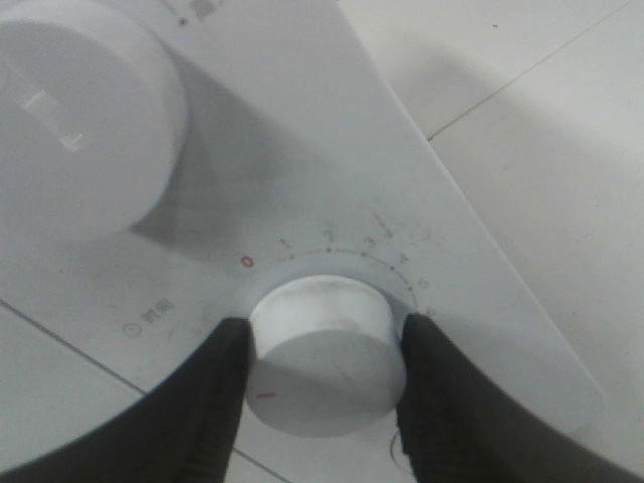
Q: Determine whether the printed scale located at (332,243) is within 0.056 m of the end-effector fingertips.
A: Yes.
